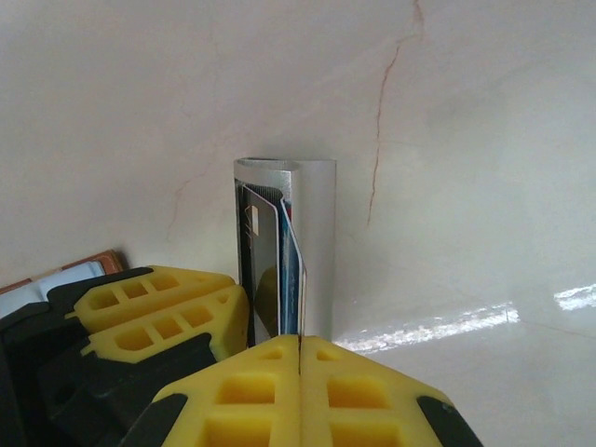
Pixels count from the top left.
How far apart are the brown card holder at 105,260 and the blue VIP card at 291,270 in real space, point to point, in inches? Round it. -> approximately 6 in
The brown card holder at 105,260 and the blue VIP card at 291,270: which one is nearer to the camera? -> the blue VIP card
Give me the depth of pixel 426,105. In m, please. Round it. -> approximately 0.14 m
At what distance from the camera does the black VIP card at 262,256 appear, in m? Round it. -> approximately 0.14 m
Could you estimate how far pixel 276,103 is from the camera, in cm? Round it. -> approximately 16 cm
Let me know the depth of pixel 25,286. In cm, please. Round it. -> approximately 26 cm
